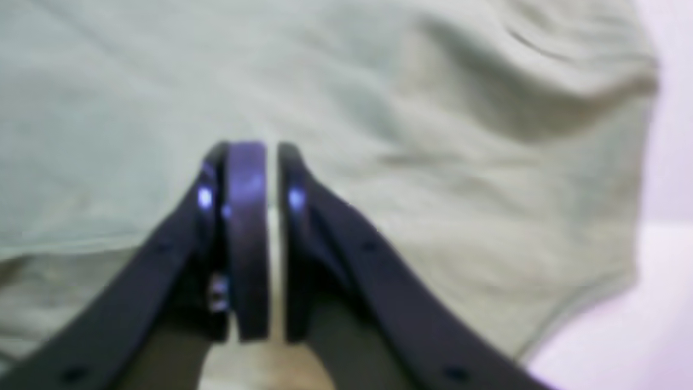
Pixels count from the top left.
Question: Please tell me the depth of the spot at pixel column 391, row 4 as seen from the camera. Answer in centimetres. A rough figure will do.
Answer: about 20 centimetres

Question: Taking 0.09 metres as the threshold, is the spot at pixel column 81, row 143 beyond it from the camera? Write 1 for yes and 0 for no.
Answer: 1

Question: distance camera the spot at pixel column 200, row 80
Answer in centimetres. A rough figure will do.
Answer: about 17 centimetres

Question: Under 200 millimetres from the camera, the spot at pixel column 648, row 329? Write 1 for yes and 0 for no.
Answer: 0

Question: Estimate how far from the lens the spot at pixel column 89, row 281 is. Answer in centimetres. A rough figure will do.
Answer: about 15 centimetres

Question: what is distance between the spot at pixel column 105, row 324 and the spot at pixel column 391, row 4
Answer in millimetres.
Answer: about 172 millimetres

